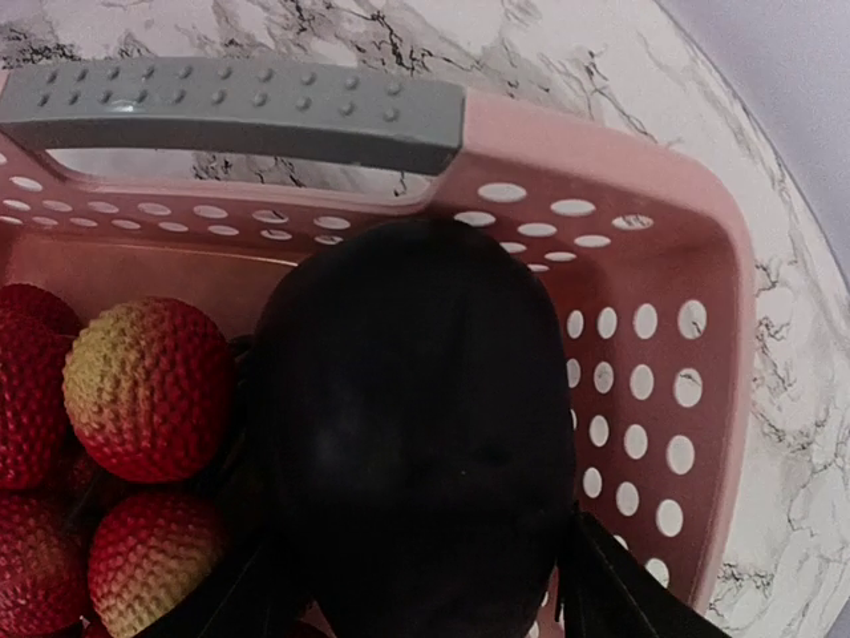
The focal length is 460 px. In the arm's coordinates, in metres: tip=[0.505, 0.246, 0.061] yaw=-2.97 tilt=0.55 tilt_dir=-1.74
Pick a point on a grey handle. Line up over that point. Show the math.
Grey handle: pixel (239, 113)
Going straight down, the gripper lands at: (419, 547)
Error right in the image ≈ -0.032 m
Error up in the image ≈ 0.078 m
Image right, in the arm's axes = (cos(yaw), sin(yaw)) = (cos(-2.97), sin(-2.97)) = (-0.985, -0.171)
Image up, in the arm's axes = (-sin(yaw), cos(yaw)) = (0.171, -0.985)
Move = error right * image right + error up * image up = -0.032 * (-0.985, -0.171) + 0.078 * (0.171, -0.985) = (0.045, -0.071) m
Target = tip + move = (0.505, 0.246) + (0.045, -0.071) = (0.550, 0.175) m
Length of the move = sqrt(0.045^2 + (-0.071)^2) = 0.084 m
Already lined up (within 0.02 m)? 0.084 >= 0.02, so no
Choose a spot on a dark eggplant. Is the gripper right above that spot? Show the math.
Dark eggplant: pixel (412, 425)
Going straight down, the gripper lands at: (419, 547)
Error right in the image ≈ -0.007 m
Error up in the image ≈ 0.033 m
Image right, in the arm's axes = (cos(yaw), sin(yaw)) = (cos(-2.97), sin(-2.97)) = (-0.985, -0.171)
Image up, in the arm's axes = (-sin(yaw), cos(yaw)) = (0.171, -0.985)
Move = error right * image right + error up * image up = -0.007 * (-0.985, -0.171) + 0.033 * (0.171, -0.985) = (0.013, -0.031) m
Target = tip + move = (0.505, 0.246) + (0.013, -0.031) = (0.518, 0.215) m
Length of the move = sqrt(0.013^2 + (-0.031)^2) = 0.034 m
Lined up (within 0.02 m)? 0.034 >= 0.02, so no
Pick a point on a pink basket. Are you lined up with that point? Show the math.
Pink basket: pixel (664, 266)
Going straight down, the gripper lands at: (419, 547)
Error right in the image ≈ 0.055 m
Error up in the image ≈ 0.062 m
Image right, in the arm's axes = (cos(yaw), sin(yaw)) = (cos(-2.97), sin(-2.97)) = (-0.985, -0.171)
Image up, in the arm's axes = (-sin(yaw), cos(yaw)) = (0.171, -0.985)
Move = error right * image right + error up * image up = 0.055 * (-0.985, -0.171) + 0.062 * (0.171, -0.985) = (-0.044, -0.070) m
Target = tip + move = (0.505, 0.246) + (-0.044, -0.070) = (0.461, 0.176) m
Length of the move = sqrt((-0.044)^2 + (-0.070)^2) = 0.083 m
Lined up (within 0.02 m)? 0.083 >= 0.02, so no
